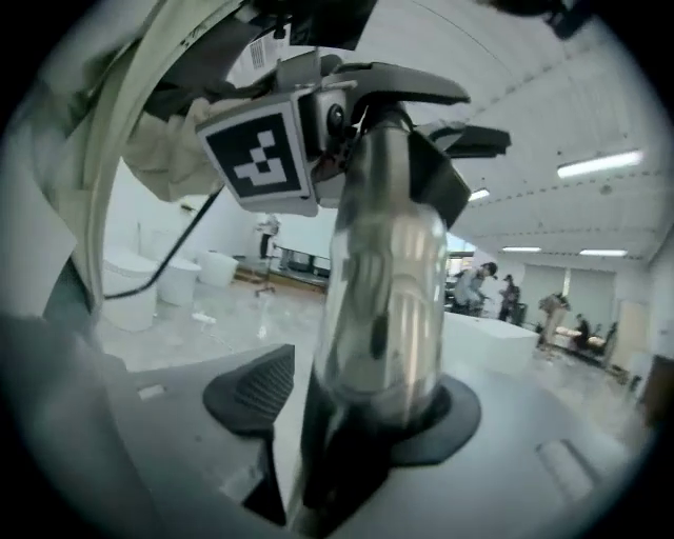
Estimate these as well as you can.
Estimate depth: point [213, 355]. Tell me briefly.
About 789 mm.
